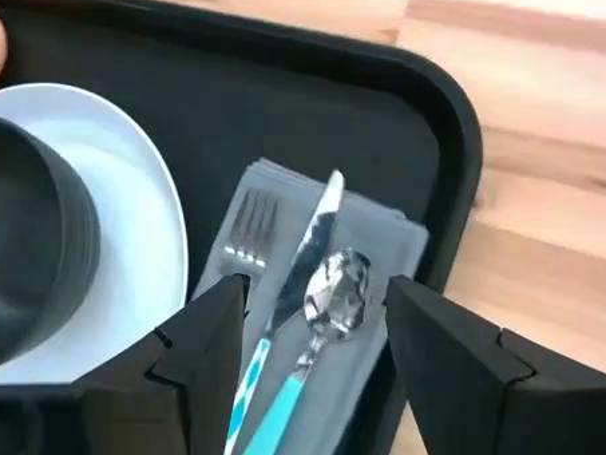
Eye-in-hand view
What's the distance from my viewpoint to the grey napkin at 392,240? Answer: From where the picture was taken, the grey napkin at 392,240 is about 25.2 centimetres away.
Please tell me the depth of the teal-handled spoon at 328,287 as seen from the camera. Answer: The camera is separated from the teal-handled spoon at 328,287 by 25.6 centimetres.
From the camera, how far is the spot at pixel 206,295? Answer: The spot at pixel 206,295 has a depth from the camera of 9.0 centimetres.
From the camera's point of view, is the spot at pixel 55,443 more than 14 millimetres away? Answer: Yep
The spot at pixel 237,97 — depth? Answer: From where the picture was taken, the spot at pixel 237,97 is about 29.8 centimetres away.
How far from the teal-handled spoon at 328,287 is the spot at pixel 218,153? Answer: Measured point to point, the spot at pixel 218,153 and the teal-handled spoon at 328,287 are 12.0 centimetres apart.
